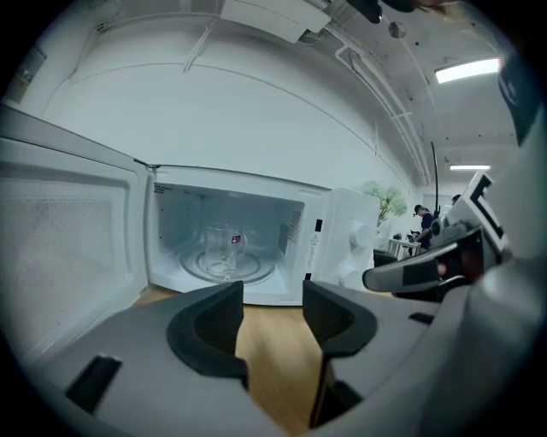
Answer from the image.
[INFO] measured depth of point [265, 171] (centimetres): 100.4
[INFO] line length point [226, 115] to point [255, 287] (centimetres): 115.8
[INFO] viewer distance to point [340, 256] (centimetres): 20.3
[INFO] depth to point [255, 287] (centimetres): 24.9
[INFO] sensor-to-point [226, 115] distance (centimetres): 81.7
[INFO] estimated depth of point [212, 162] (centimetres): 83.5
